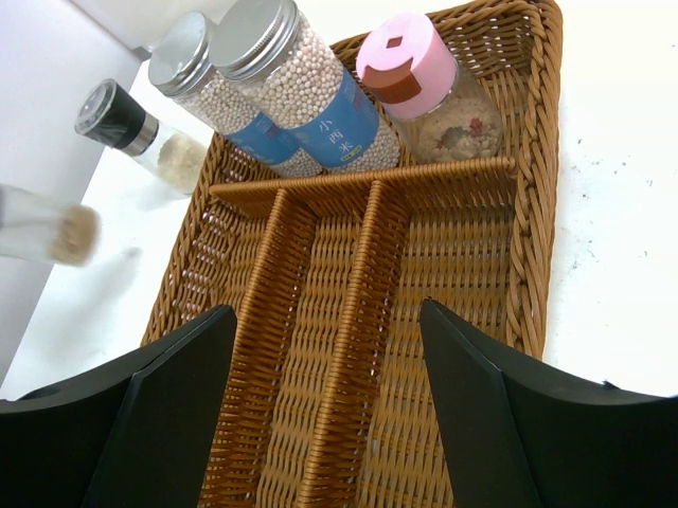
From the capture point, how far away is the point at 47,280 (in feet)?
2.22

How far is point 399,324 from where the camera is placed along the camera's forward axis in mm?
281

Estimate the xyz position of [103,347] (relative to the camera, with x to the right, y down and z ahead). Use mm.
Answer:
(-274, 104, 477)

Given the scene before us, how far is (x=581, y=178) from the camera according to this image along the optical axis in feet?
0.85

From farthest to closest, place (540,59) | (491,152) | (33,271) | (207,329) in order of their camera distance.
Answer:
(33,271) → (491,152) → (540,59) → (207,329)

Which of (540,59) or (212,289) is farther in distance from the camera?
(212,289)

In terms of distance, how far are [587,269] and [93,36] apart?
85.8 cm

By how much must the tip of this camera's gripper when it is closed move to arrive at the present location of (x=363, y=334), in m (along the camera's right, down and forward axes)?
(0.019, 0.028, 0.108)

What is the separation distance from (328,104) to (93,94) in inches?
11.36

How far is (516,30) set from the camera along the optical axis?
0.889 feet

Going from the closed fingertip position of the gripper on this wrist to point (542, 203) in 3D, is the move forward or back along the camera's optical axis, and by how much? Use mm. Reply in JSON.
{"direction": "forward", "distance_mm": 55}

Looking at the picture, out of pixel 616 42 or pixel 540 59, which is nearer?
pixel 540 59

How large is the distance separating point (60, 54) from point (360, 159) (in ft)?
2.21

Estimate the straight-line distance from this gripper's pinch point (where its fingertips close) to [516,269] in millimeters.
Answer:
105

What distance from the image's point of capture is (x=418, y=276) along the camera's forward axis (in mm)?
286

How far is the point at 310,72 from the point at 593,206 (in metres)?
0.19

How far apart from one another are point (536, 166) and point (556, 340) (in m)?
0.10

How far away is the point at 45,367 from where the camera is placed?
53.2 centimetres

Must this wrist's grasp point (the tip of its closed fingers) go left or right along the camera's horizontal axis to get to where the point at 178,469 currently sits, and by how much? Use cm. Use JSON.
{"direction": "left", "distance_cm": 3.3}

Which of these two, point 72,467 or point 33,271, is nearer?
point 72,467

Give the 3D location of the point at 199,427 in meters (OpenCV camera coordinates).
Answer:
(-0.038, 0.046, 0.112)

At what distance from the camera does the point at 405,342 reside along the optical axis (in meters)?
0.27

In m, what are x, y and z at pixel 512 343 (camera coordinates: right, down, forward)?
(0.079, 0.039, 0.190)

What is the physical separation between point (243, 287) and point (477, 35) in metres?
0.27

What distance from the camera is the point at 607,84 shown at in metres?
0.27

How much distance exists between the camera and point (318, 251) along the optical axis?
342 millimetres

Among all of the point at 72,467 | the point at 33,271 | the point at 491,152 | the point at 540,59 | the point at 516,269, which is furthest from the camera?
the point at 33,271
